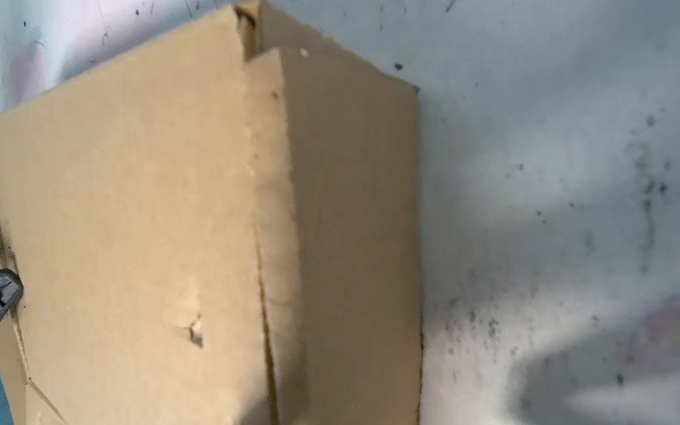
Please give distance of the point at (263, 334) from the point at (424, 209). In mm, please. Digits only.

57

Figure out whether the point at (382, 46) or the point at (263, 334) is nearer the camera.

point at (263, 334)

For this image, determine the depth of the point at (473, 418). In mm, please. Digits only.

107

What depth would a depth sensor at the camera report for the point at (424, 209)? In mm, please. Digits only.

110

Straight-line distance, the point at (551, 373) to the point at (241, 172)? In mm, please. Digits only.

84

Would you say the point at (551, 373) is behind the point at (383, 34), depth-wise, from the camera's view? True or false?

false

